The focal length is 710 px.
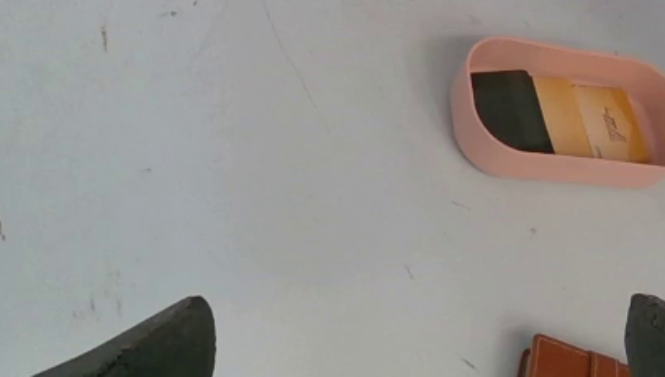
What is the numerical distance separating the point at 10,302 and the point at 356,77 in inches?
10.44

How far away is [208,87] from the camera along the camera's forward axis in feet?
1.589

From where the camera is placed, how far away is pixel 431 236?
0.473m

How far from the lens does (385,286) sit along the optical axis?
448 mm

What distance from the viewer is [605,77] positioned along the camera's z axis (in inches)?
21.91

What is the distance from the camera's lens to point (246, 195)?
455mm

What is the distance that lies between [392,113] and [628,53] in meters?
0.248

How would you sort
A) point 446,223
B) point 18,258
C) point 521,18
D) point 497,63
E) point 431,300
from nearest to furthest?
1. point 18,258
2. point 431,300
3. point 446,223
4. point 497,63
5. point 521,18

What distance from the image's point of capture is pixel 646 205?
0.531 m

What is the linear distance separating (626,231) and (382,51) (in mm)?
231

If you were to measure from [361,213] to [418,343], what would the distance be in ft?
0.306

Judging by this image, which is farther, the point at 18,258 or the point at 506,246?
the point at 506,246

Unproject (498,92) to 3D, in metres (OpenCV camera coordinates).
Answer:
(0.128, -0.073, 0.530)

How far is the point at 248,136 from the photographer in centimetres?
47.4

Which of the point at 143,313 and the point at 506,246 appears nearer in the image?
the point at 143,313

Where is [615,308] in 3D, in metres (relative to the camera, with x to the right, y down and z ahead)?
(0.204, 0.087, 0.482)

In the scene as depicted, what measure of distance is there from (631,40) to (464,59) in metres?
0.211

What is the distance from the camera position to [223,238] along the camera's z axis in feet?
1.439

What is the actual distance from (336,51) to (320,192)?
117 millimetres

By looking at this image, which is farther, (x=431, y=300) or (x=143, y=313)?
(x=431, y=300)

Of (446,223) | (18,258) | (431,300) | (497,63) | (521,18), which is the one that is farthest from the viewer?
(521,18)

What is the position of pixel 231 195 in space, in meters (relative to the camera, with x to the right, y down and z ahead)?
(-0.061, 0.005, 0.452)

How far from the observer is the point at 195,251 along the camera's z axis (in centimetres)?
43.1
